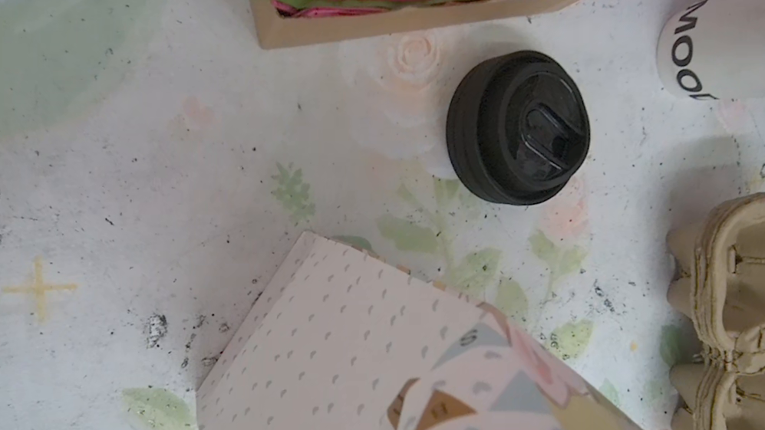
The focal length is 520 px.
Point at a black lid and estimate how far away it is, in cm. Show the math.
Location: (516, 111)
Opposite edges: (449, 149), (585, 111)
Size in pixels = √((585 - 449)² + (149 - 111)²) = 141 px
Real size ≈ 8.9 cm
Distance from the camera = focal length × real size / size in pixels = 520 × 8.9 / 141 = 32.8 cm
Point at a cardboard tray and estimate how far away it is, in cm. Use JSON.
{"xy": [281, 31], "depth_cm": 26.0}
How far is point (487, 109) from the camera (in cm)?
30.9
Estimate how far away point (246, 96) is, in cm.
28.9
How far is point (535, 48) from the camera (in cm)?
35.1
